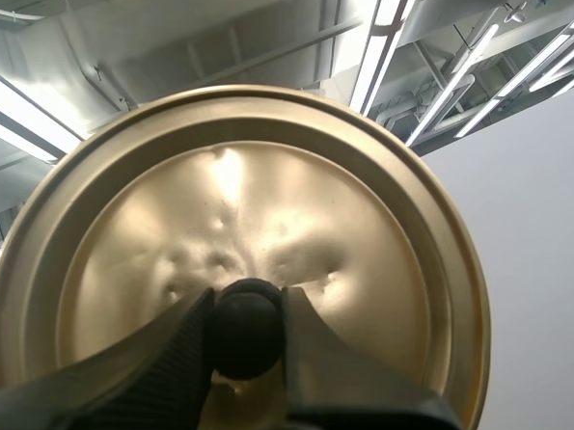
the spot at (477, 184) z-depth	0.63 m
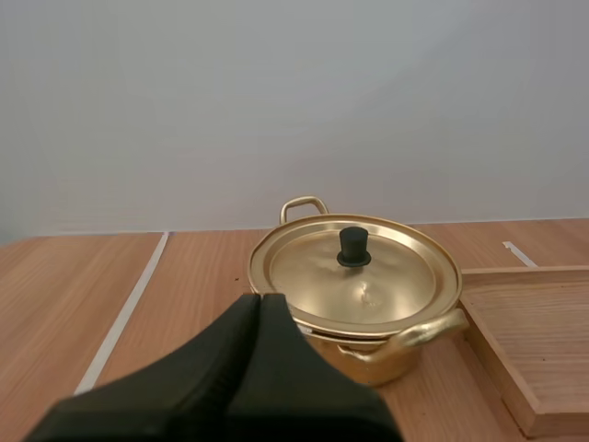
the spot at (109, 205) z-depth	0.47 m
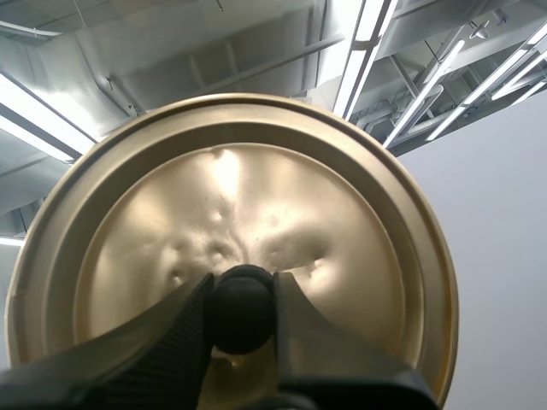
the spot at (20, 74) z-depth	1.90 m
